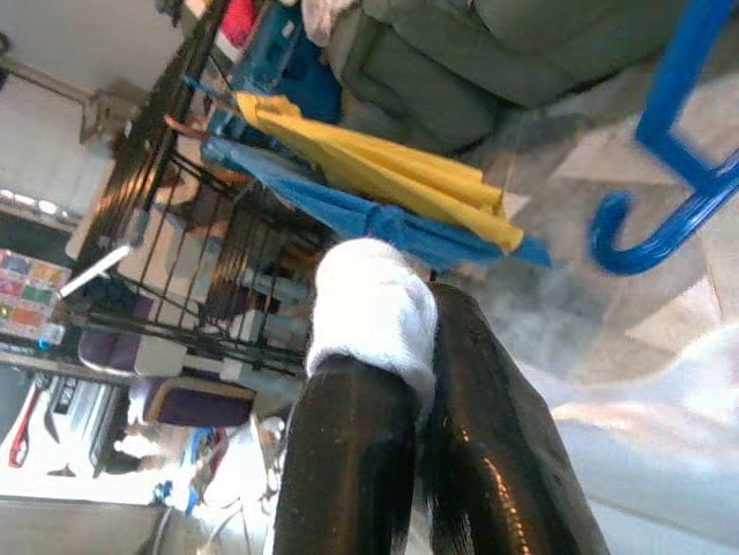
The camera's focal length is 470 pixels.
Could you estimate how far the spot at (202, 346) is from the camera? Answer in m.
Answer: About 1.243 m.
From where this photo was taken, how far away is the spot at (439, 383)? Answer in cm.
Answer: About 6.7 cm.
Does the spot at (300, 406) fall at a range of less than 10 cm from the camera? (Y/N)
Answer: Y.
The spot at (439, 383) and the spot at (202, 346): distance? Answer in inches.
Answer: About 50.2 in.
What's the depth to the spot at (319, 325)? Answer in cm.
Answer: About 6.9 cm.
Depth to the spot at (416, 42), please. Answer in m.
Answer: About 1.064 m.
